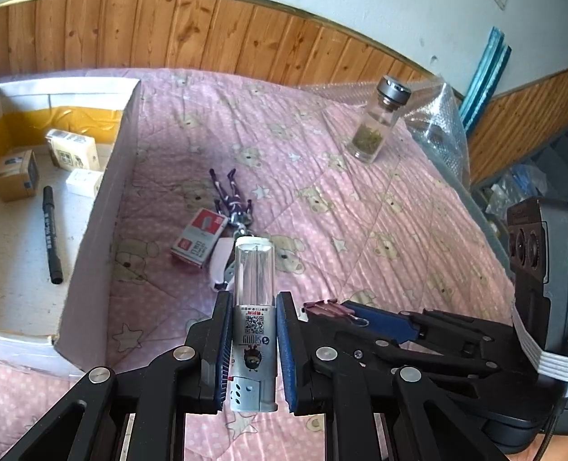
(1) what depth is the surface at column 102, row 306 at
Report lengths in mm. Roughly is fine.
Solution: 182
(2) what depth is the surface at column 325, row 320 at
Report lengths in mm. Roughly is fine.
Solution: 154
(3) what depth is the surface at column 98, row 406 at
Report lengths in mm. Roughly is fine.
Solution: 48
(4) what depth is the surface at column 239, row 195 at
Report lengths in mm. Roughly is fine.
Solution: 368
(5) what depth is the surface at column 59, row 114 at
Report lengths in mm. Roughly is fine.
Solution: 250
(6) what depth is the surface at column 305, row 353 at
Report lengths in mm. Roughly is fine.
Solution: 82
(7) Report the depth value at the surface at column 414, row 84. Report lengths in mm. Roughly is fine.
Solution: 769
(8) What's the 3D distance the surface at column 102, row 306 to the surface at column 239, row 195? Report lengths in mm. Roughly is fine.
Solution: 231
